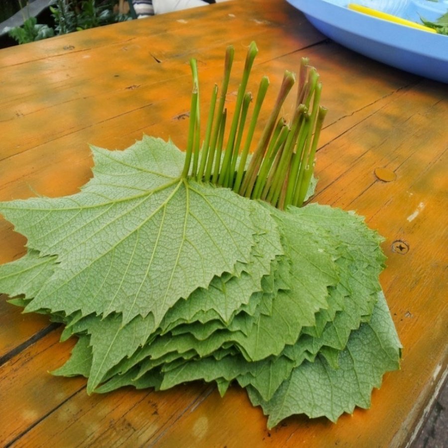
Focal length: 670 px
Estimate depth: the leaf stem at pixel x=237, y=113. [inches]
It's roughly 14 inches from the lens.
how far away is the green leaf at pixel x=340, y=381 from the leaf stem at pixel x=237, y=113
[inches]
6 inches or so.
What is the distance between the camera and the green leaf at pixel x=340, y=381 in inches?
I'd say 13 inches.
From the camera's viewpoint, is the spot at pixel x=341, y=252 closer in than the spot at pixel x=396, y=238?
Yep
What's the distance to the spot at pixel x=330, y=313 from the camera position in inches?
It's 13 inches away.
Looking at this photo, what's the depth of the spot at pixel x=409, y=303 in inches?
15 inches from the camera.
